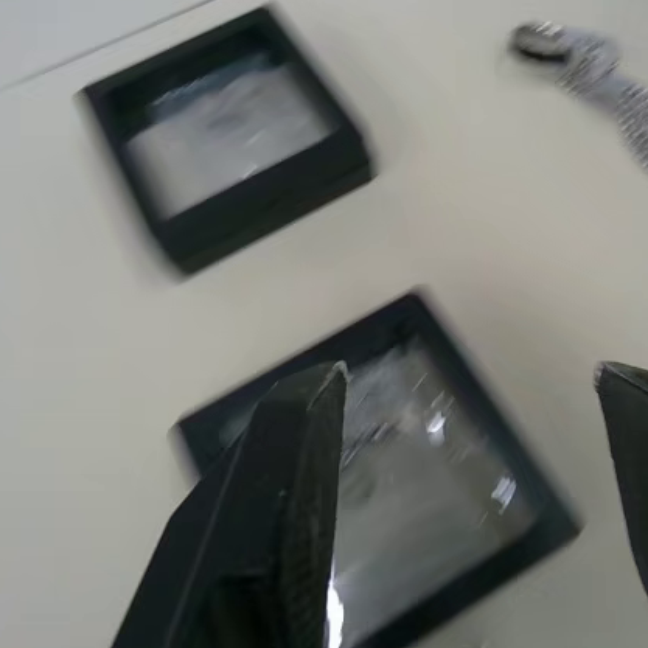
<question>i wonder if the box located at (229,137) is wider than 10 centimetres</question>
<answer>nope</answer>
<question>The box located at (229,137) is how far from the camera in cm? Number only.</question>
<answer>21.7</answer>
